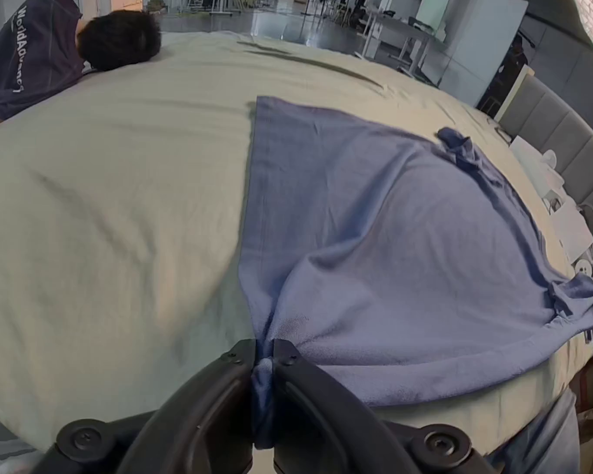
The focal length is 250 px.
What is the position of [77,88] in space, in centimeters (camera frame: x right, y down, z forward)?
(-49.1, -34.7, 34.2)

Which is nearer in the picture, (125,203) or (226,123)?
(125,203)

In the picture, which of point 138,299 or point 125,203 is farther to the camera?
point 125,203

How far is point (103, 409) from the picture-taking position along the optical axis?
0.114 m

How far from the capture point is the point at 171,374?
14.7cm

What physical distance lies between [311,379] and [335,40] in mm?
4617

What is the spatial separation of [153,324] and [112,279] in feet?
0.188

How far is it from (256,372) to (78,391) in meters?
0.168

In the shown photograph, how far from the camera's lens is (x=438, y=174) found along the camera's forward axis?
390 millimetres

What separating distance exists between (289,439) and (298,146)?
1.060ft

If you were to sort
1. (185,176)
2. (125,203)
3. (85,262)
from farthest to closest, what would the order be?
(185,176), (125,203), (85,262)

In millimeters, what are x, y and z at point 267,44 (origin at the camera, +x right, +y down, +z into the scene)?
(-82, -648, 660)

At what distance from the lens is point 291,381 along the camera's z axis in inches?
2.88

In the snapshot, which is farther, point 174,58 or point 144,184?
point 174,58

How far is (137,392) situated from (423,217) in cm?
36.7

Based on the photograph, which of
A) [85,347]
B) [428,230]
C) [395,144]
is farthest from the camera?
[395,144]

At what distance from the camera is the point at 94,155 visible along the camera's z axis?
240 mm

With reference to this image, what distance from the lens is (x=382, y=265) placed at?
24.8 cm

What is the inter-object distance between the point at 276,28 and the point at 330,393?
4.619 metres

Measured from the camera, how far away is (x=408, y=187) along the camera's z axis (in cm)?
34.0

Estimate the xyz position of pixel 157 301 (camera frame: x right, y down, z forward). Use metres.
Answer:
(-0.111, 0.053, 0.173)

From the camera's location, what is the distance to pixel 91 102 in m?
0.312

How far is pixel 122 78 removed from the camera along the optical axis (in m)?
0.382
